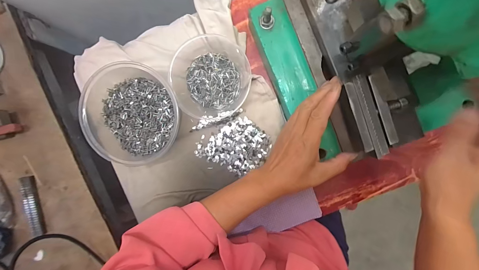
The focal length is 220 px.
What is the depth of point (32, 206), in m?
0.355
